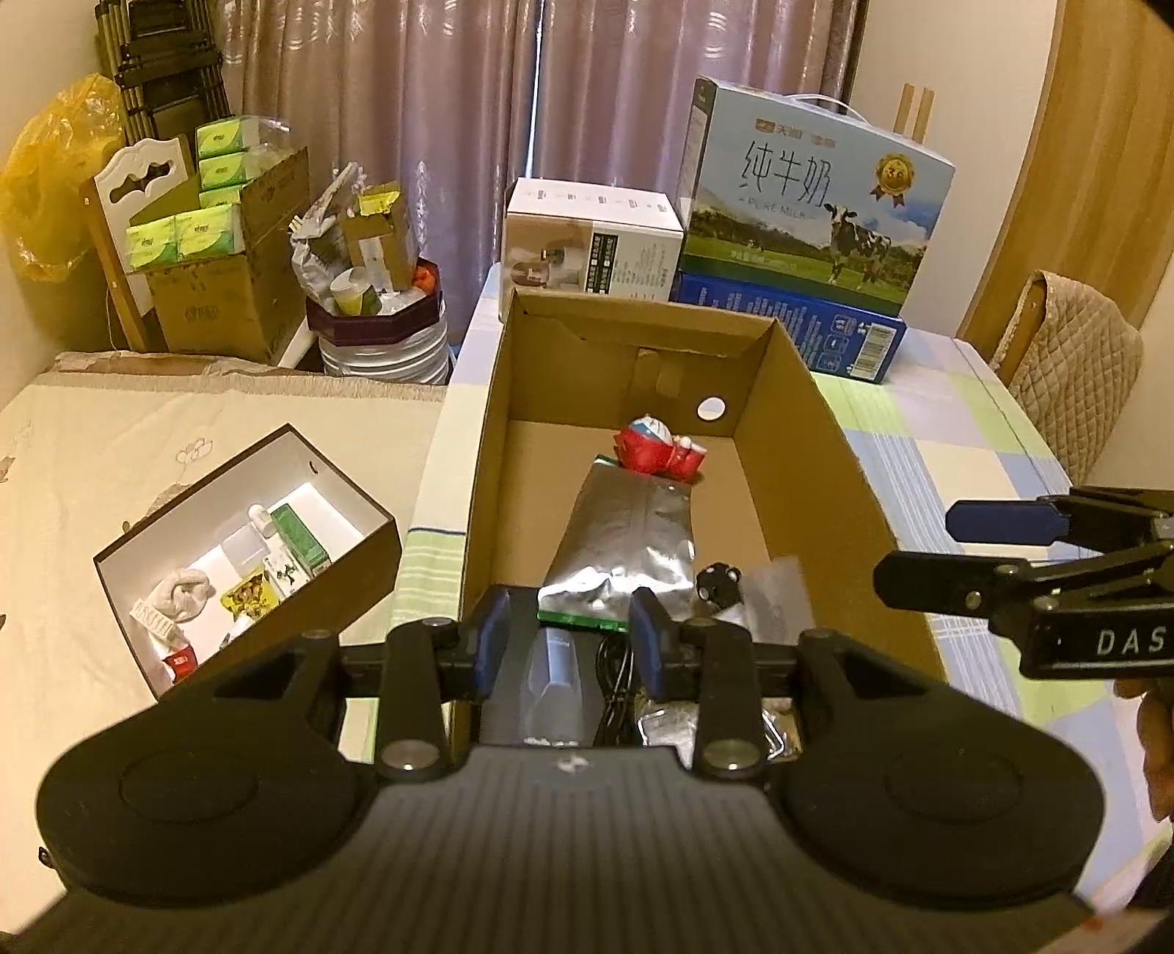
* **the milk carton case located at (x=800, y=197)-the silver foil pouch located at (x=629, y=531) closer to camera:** The silver foil pouch.
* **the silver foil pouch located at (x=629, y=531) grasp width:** 0.078 m.
